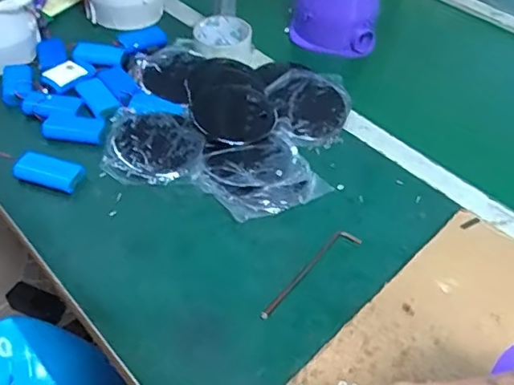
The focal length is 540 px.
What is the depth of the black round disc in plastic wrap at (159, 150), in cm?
64.2
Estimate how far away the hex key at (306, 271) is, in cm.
53.0
